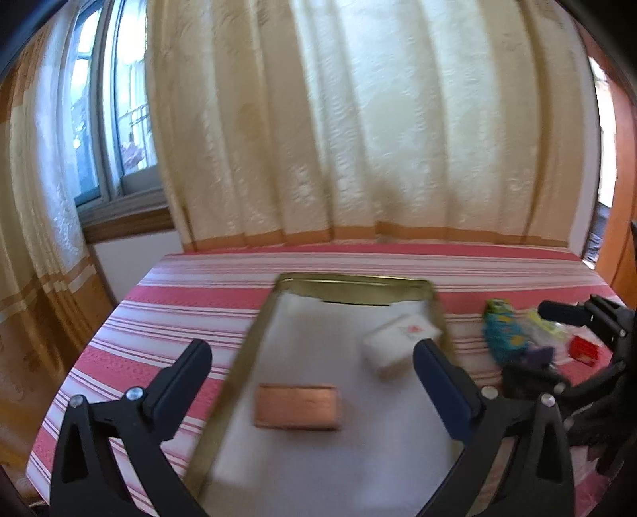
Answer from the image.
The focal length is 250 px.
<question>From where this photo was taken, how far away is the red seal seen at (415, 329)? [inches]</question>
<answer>about 9.3 inches</answer>
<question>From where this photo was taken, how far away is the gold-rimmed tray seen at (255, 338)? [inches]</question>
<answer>about 9.5 inches</answer>
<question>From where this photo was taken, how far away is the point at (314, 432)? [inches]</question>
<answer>about 6.9 inches</answer>
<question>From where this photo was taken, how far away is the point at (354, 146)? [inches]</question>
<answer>about 14.5 inches</answer>
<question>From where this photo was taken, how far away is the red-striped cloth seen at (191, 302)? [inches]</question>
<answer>about 14.0 inches</answer>
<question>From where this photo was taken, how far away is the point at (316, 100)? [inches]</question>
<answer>about 13.1 inches</answer>
